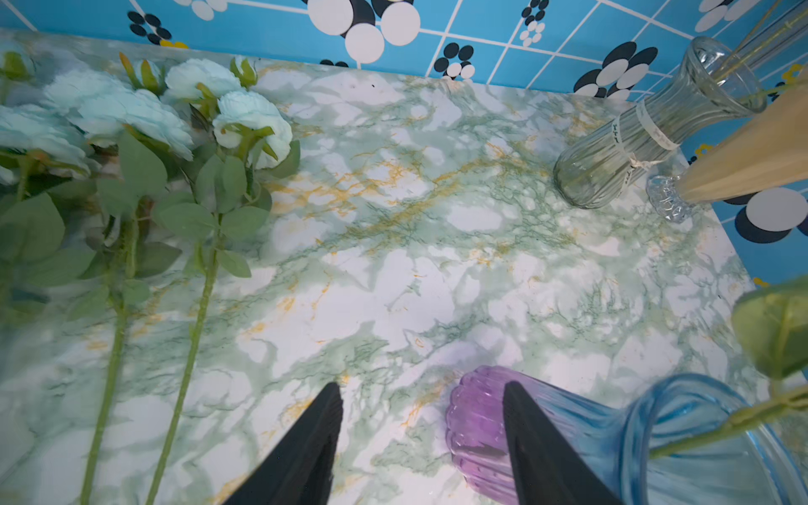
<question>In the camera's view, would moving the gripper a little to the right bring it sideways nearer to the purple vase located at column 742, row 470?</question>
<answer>yes</answer>
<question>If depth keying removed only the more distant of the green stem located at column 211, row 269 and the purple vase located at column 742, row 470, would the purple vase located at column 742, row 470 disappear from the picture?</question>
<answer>no</answer>
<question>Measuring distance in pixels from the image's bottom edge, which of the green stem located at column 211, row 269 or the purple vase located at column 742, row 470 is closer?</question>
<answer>the purple vase</answer>
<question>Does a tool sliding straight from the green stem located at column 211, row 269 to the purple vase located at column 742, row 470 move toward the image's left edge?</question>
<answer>no</answer>
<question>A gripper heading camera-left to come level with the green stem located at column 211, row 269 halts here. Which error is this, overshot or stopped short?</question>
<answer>stopped short</answer>
